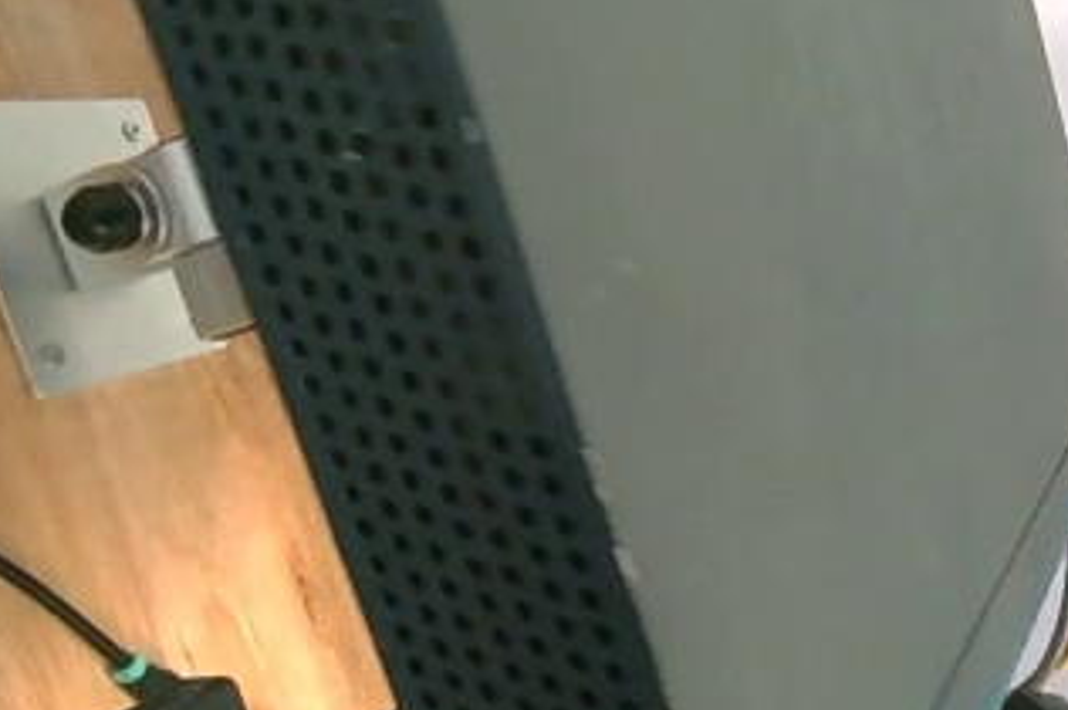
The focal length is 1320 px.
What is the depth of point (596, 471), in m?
0.158
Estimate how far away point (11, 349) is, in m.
0.439
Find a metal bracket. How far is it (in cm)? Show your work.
Position in the image: (96, 231)
Edge pixels: (47, 104), (146, 370)
Apparent span = √((146 − 47)² + (370 − 104)²) = 284 px
Actual span ≈ 9.9 cm
Depth = focal length × actual span / apparent span = 1320 × 9.9 / 284 = 46.0 cm
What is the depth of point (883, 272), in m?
0.273
